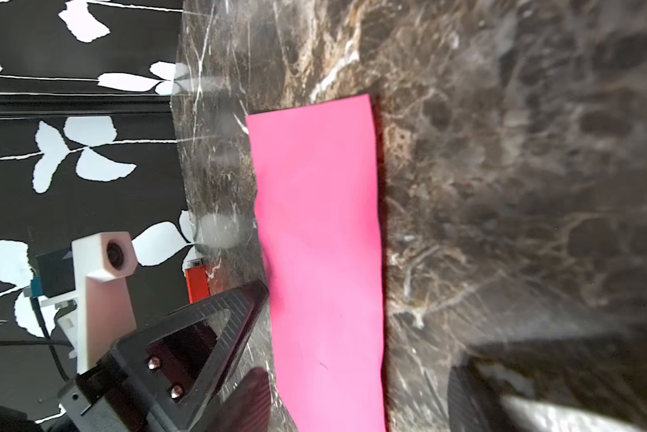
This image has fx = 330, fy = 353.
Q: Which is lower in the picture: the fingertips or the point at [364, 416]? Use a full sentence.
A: In the picture, the point at [364, 416] appears lower than the fingertips.
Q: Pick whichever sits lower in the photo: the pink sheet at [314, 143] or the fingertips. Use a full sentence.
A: The fingertips are lower in the photo.
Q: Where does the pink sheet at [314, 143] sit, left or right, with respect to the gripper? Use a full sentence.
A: To line up with the pink sheet at [314, 143], the gripper must shift left.
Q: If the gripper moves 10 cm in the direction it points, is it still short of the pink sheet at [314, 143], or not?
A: no
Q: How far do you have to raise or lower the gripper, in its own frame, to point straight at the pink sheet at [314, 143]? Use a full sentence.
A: The TCP, moving up or down in the end effector's frame to center on the pink sheet at [314, 143], needs to go 3.8 cm up.
